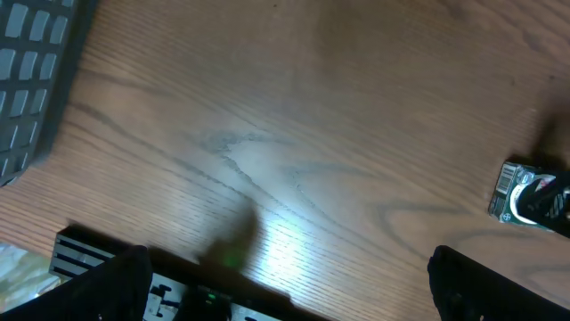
(1) How far forward must the end effector still travel before its fingertips draw level with the packet at <525, 193>? Tell me briefly.
Solution: About 184 millimetres, forward only.
(2) The packet at <525, 193> is on the left or the right of the end effector? Tell me briefly.
Solution: Pretty sure it's right.
